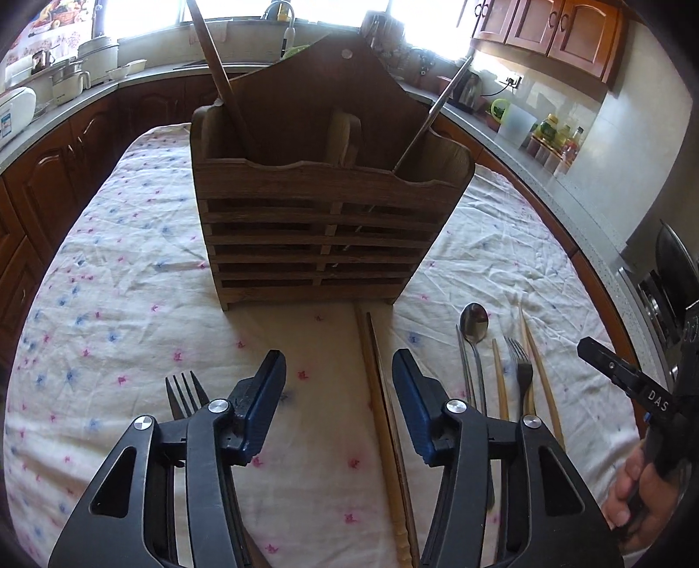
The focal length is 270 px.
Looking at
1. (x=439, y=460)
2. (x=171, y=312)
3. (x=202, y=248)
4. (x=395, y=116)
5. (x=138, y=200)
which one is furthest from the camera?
(x=138, y=200)

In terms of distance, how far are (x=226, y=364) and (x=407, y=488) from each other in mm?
144

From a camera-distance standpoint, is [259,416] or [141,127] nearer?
[259,416]

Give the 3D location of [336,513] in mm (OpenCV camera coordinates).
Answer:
(0, 132, 116)

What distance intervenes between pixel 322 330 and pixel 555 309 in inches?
12.55

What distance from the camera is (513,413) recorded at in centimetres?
17.7

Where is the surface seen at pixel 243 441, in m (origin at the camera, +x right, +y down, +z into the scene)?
(-0.027, 0.045, 0.065)

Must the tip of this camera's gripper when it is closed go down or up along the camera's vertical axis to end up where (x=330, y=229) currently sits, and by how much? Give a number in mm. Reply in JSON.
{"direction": "up", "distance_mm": 66}

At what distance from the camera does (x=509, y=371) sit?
20.4cm

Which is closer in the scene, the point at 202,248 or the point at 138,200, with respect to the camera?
the point at 202,248

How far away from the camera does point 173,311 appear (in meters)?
0.173

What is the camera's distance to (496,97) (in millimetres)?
1084

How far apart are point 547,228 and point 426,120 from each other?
1.578 ft

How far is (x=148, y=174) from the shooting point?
0.272 metres

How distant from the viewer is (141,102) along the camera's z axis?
72.4cm

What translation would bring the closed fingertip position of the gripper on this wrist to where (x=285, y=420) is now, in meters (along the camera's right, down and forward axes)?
(-0.031, 0.047, 0.017)

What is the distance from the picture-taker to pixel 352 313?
0.682 ft

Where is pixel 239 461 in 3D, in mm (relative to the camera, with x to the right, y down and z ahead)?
(-28, 50, 62)

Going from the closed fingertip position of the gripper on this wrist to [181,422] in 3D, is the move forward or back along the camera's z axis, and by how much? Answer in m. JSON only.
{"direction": "back", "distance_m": 0.062}

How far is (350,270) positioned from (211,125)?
0.403 ft

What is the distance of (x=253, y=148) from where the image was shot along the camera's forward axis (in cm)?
14.0

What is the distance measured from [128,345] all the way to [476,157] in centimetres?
95.4

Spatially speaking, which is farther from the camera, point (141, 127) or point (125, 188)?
point (141, 127)

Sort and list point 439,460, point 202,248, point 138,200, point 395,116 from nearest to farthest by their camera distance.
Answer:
point 439,460 < point 395,116 < point 202,248 < point 138,200

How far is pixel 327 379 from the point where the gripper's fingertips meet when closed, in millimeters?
49

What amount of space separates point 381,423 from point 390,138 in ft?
0.618

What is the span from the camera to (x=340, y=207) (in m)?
0.136
